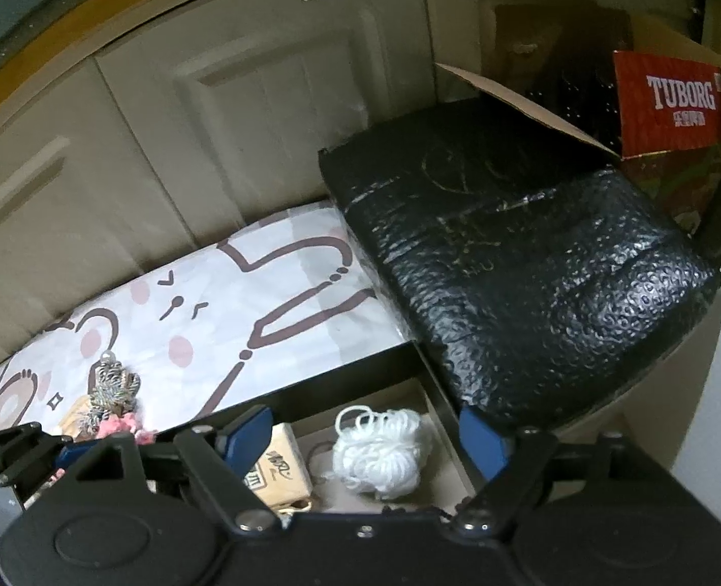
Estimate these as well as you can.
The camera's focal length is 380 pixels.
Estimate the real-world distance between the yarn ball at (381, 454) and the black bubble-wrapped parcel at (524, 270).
15.7 cm
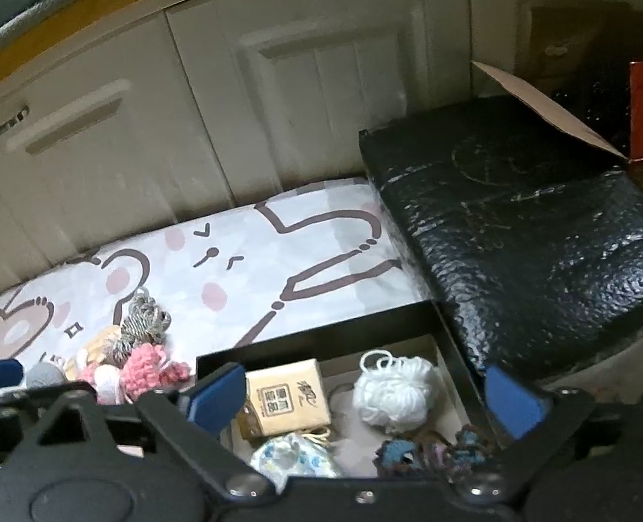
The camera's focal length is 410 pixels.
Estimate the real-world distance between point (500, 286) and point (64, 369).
49.2 cm
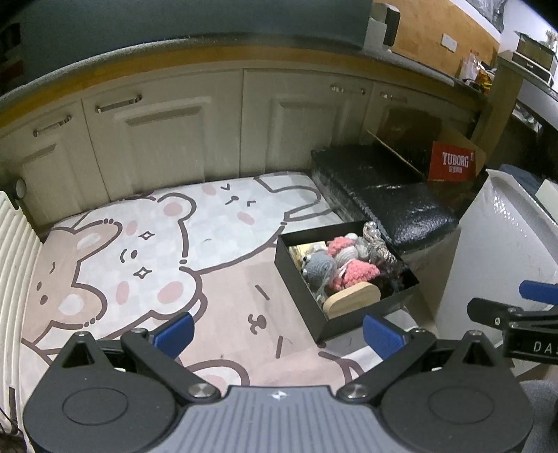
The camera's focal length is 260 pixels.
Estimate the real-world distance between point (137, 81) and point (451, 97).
94.5 cm
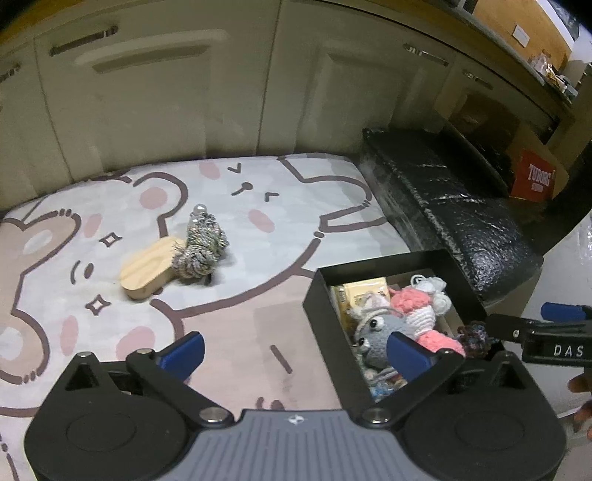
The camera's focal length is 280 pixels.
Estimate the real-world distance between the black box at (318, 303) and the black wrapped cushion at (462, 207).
30.9 cm
